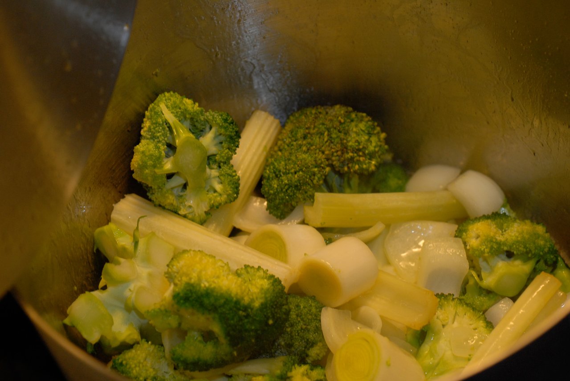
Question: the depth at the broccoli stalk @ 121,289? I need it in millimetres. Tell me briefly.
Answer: That's 298 mm.

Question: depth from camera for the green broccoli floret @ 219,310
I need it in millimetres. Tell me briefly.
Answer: About 275 mm.

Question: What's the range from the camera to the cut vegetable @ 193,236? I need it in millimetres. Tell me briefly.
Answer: Roughly 319 mm from the viewpoint.

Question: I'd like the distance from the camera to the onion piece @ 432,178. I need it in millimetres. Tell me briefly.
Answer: Roughly 374 mm.

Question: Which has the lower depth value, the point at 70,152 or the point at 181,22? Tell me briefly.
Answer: That would be the point at 70,152.

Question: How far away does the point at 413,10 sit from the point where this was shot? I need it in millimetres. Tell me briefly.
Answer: Approximately 347 mm.

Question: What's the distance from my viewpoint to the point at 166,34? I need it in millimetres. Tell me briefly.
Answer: About 335 mm from the camera.

